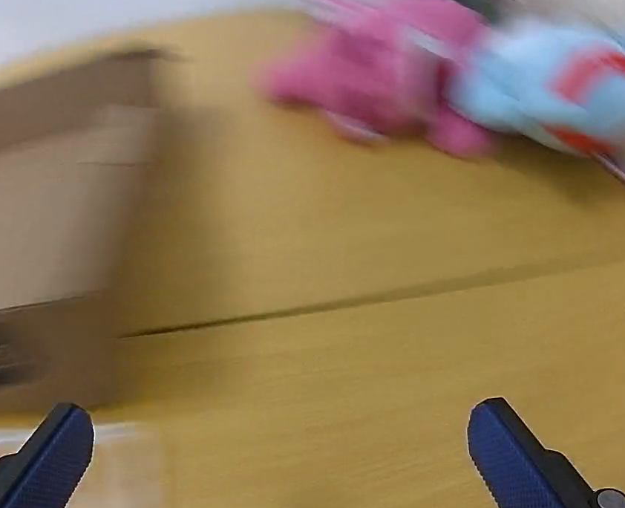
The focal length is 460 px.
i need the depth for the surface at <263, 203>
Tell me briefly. Roughly 33 centimetres from the viewpoint.
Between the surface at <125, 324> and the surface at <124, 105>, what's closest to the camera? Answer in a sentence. The surface at <125, 324> is closest.
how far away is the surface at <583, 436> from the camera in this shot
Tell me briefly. 19 centimetres, roughly.
